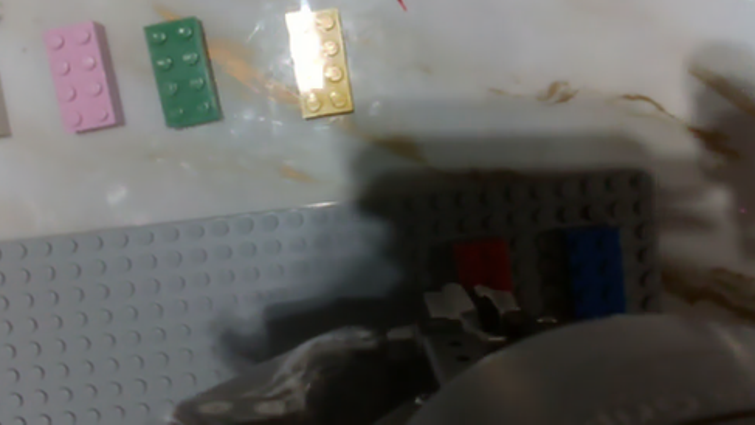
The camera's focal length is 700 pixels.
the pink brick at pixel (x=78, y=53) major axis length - 3.3 centimetres
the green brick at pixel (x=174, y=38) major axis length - 3.2 centimetres
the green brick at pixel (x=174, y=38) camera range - 21.6 centimetres
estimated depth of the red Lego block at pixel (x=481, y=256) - 22.3 centimetres
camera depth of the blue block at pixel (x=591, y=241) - 21.9 centimetres
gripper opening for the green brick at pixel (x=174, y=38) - 1.7 centimetres
